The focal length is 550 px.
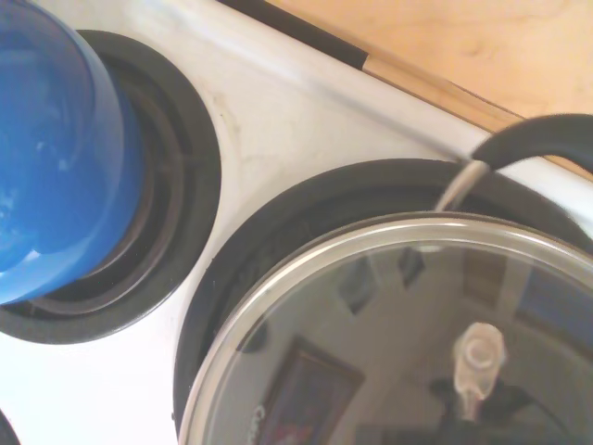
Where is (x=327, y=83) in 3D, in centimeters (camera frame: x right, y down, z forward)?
(1.4, -8.4, 33.0)

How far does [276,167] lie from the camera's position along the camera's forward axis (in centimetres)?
33.2

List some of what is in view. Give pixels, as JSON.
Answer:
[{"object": "blue kettle", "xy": [51, 157]}]

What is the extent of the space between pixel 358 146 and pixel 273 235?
0.074 meters

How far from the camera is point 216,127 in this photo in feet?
1.111

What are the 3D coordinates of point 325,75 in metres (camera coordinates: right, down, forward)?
(0.013, -0.089, 0.330)

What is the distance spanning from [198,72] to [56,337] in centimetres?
18.1

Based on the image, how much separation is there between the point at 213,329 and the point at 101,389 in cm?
8.2

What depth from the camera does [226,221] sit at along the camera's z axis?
0.331m

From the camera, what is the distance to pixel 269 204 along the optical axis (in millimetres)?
312

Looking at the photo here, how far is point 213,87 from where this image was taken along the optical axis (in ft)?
1.125

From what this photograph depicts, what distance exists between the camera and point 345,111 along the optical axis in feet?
1.089

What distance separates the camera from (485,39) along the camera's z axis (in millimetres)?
328

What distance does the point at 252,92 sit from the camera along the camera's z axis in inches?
13.37

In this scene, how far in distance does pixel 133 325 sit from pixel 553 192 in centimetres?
24.8
